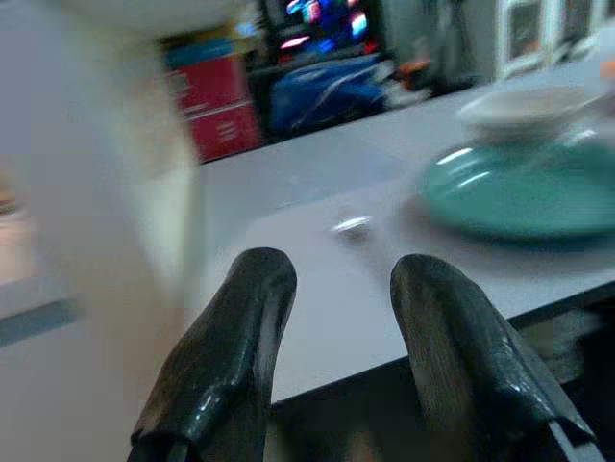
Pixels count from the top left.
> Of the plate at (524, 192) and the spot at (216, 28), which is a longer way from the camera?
the spot at (216, 28)
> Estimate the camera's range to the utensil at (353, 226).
418 millimetres
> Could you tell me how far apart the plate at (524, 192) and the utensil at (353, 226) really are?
170 millimetres
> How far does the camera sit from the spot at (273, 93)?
971 millimetres
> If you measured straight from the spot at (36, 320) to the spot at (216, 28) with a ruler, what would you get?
736 millimetres
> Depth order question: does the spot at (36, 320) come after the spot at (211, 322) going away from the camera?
yes
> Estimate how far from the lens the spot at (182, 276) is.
385 millimetres
